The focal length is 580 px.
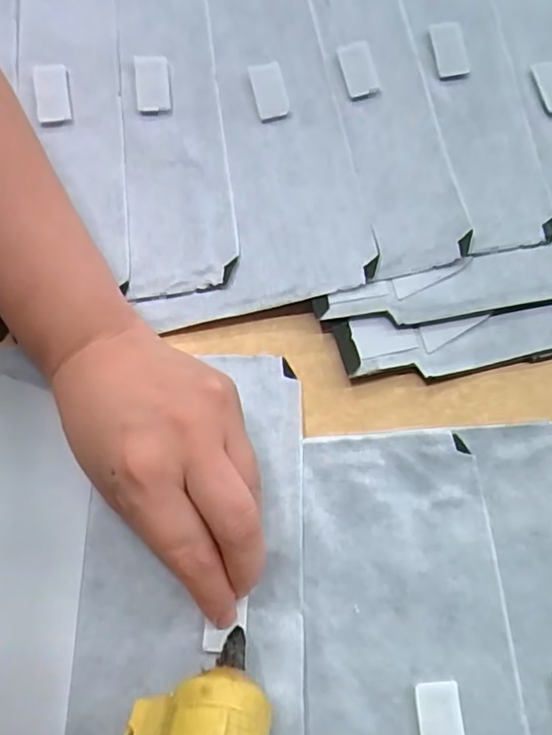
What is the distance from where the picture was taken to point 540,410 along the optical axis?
1.009 feet

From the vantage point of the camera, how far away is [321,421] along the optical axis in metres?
0.301

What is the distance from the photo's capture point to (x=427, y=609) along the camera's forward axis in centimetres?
26.8

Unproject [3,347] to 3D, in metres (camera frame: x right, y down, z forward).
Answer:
(-0.144, -0.011, 0.305)

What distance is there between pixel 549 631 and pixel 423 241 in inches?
7.97

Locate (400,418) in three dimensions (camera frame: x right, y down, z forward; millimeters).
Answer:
(65, 27, 304)

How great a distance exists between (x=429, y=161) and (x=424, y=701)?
27.8 cm

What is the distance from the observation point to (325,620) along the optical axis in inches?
10.47

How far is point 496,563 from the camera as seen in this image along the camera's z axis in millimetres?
269

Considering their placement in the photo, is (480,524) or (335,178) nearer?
(480,524)

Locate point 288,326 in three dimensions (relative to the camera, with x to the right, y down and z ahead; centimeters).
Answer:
(0.7, -2.3, 32.0)

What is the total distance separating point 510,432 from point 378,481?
7.1cm

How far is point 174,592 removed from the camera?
272 mm

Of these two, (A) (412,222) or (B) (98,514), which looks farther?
(A) (412,222)

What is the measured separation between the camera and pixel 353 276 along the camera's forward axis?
314 mm

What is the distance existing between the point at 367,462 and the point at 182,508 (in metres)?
0.104

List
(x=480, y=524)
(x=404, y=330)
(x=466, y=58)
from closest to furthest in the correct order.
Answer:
(x=480, y=524), (x=404, y=330), (x=466, y=58)

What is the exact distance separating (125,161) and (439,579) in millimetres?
274

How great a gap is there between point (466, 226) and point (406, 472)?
0.138 m

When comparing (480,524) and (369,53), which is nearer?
(480,524)

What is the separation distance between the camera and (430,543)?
27.5 centimetres

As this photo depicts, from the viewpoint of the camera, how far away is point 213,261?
31.7 centimetres

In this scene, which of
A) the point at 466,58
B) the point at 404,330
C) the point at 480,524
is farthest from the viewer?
the point at 466,58
